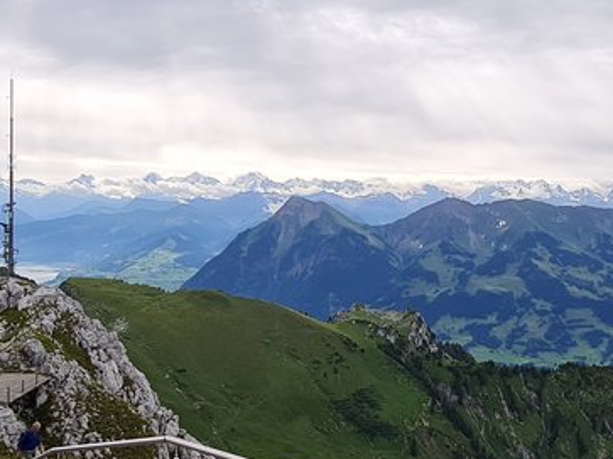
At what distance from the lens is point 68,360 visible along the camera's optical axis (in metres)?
47.5

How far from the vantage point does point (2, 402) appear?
125 ft

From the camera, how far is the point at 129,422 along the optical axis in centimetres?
4476

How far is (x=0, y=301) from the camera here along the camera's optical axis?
174 feet

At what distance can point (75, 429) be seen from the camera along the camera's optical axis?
40.8 metres

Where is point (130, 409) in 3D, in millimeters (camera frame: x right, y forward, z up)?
(-10781, 47232, -11082)

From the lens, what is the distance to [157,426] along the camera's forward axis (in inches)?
1950

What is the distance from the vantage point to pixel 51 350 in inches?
1863

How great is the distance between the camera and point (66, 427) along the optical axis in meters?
40.6

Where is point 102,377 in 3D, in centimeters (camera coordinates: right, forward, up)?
(-1347, 5084, -978)

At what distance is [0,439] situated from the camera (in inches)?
1378

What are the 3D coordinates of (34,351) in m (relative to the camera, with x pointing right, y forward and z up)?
(-15.91, 45.38, -7.20)
